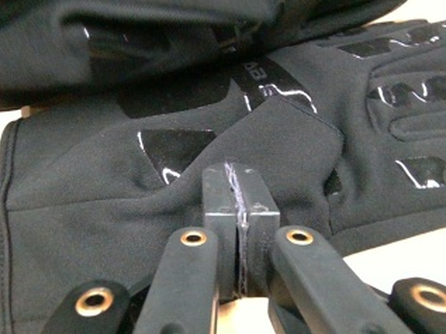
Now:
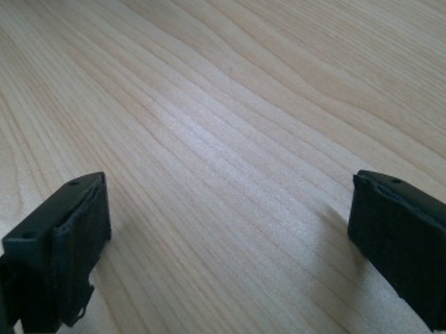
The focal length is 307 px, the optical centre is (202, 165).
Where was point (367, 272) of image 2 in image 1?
out of view
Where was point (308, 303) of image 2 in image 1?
out of view
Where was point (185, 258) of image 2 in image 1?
out of view
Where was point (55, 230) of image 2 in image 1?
on the gripper
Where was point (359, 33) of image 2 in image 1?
out of view
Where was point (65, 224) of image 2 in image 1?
on the gripper
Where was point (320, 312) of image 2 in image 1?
out of view
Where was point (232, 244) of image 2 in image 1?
out of view
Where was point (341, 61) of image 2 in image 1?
out of view
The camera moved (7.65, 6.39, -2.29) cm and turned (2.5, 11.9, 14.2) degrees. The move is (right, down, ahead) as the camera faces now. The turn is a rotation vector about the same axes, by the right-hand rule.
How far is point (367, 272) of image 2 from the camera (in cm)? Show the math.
Same point in image 1: out of view, so can't triangulate
Depth ≈ 9.7 cm
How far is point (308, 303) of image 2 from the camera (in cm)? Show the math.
Same point in image 1: out of view, so can't triangulate
Depth ≈ 9.3 cm
